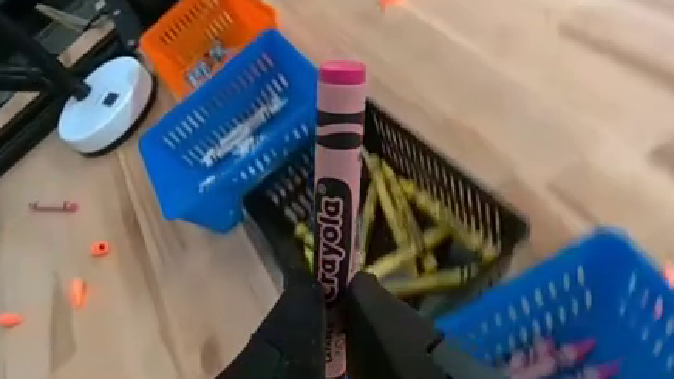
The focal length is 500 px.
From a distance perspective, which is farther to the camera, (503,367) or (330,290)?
(503,367)

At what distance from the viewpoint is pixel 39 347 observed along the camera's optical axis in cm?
42.5

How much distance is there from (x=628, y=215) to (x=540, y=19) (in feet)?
0.55

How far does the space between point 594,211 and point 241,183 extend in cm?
22.6

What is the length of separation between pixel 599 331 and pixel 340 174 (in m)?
0.21

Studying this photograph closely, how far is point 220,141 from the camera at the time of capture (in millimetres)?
450

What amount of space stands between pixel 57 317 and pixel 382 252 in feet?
1.03

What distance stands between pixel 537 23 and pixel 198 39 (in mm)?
342

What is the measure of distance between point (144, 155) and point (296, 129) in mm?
138

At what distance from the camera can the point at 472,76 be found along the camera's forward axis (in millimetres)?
379

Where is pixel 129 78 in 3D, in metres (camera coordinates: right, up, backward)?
(-0.235, 0.125, -0.551)

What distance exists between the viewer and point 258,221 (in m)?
0.33

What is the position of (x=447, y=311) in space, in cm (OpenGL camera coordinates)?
(5.4, -6.1, -25.2)

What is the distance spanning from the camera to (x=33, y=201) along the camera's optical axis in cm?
56.0

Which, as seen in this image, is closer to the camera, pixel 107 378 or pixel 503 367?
pixel 503 367

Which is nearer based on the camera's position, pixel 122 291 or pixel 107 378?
pixel 107 378

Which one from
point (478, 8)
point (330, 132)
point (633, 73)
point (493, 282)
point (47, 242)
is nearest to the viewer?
point (330, 132)

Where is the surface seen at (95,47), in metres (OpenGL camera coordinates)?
(-0.329, 0.193, -0.660)

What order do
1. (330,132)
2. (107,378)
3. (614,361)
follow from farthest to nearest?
(107,378)
(614,361)
(330,132)

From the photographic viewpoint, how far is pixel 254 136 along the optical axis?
44.5cm

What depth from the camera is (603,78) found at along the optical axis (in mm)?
332

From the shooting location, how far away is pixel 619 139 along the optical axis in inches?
12.07

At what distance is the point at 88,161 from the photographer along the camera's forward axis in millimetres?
554
